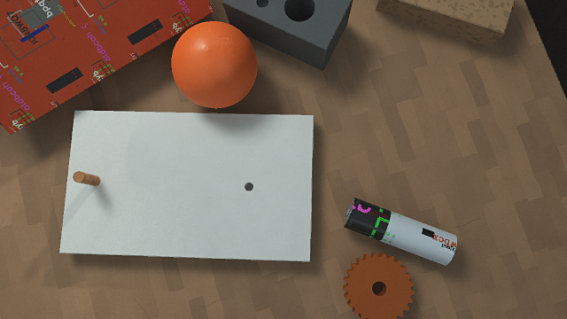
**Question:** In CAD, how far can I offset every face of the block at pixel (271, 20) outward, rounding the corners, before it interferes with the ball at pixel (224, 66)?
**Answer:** 1 cm

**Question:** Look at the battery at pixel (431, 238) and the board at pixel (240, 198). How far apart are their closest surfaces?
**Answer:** 2 cm

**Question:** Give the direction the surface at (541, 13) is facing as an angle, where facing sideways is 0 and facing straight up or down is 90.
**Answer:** 0 degrees

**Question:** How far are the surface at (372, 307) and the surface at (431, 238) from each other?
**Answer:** 6 cm

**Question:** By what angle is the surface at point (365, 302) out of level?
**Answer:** 0 degrees

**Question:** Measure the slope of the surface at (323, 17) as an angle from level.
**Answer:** 0 degrees

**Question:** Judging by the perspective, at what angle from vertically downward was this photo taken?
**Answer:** 9 degrees

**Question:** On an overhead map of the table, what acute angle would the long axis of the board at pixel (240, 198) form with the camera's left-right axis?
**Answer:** 2 degrees

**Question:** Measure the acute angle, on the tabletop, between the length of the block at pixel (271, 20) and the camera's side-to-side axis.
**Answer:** 27 degrees

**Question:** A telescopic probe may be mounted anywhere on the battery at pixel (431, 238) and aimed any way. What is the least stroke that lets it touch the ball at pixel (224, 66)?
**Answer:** 10 cm

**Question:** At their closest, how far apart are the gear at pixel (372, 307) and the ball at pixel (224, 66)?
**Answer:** 13 cm

